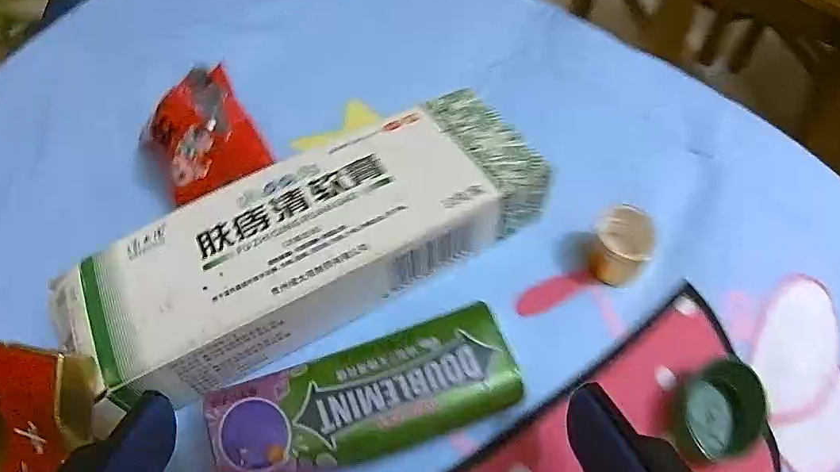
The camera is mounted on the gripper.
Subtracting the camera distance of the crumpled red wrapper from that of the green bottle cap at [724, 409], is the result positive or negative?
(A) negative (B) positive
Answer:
(A)
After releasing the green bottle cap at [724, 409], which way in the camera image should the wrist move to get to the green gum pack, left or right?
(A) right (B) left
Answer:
(B)
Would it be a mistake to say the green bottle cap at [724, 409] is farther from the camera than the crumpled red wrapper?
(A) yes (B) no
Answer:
(A)
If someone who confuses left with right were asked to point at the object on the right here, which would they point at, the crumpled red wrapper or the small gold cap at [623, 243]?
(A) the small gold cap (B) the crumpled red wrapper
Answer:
(B)
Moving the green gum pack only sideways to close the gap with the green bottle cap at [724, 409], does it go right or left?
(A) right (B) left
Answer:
(A)
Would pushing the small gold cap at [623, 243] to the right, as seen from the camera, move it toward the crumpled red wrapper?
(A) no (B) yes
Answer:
(A)
